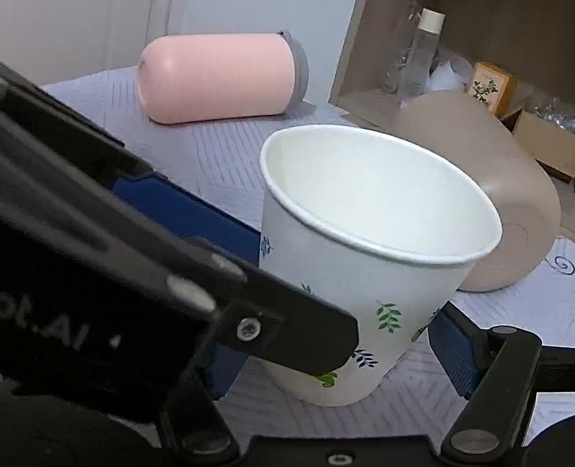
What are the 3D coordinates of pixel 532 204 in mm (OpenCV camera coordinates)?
(107, -12, 178)

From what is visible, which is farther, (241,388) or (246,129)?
(246,129)

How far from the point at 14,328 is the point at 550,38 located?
2.761 ft

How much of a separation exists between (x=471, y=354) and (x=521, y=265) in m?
0.12

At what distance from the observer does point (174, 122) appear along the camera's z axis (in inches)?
11.40

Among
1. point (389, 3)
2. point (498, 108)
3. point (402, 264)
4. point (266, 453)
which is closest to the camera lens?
point (266, 453)

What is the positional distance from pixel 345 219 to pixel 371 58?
23.92 inches

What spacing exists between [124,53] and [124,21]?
10.6cm

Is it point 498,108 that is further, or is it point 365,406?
point 498,108

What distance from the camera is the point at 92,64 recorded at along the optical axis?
3.892 ft

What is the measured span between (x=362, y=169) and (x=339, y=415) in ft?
0.28

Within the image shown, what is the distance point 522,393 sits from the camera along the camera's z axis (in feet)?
0.22

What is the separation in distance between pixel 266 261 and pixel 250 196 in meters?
0.13

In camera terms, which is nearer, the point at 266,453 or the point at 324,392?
the point at 266,453

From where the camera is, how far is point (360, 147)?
139 mm

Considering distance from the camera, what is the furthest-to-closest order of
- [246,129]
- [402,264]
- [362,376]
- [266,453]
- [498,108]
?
[498,108] → [246,129] → [362,376] → [402,264] → [266,453]

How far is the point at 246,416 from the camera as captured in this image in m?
0.14

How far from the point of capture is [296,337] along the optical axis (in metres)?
0.10

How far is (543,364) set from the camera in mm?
84

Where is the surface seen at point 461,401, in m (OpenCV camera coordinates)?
(0.066, 0.067, 0.160)

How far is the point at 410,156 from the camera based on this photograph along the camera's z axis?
0.449 ft

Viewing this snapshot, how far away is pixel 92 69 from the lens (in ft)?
3.92

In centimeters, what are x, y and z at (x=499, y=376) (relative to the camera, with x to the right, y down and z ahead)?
(3.8, 2.7, 7.3)
